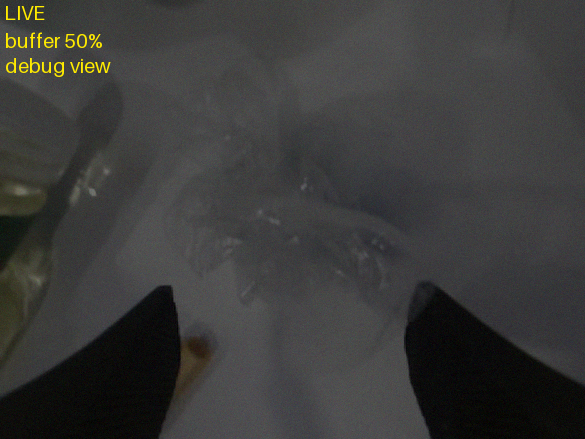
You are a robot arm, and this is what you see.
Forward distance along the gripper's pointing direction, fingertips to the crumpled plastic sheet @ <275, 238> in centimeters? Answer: 3.8 centimeters
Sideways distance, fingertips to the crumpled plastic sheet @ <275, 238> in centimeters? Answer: left: 0.5 centimeters
